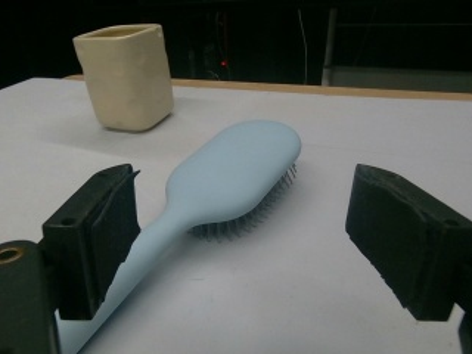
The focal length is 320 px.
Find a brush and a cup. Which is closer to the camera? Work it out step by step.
Brush: pixel (229, 173), depth ≈ 21.3 cm
Cup: pixel (124, 73), depth ≈ 33.5 cm
Depths: 21.3 < 33.5
Closer: brush
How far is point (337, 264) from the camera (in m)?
0.194
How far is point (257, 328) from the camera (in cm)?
16.4
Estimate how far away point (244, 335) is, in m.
0.161
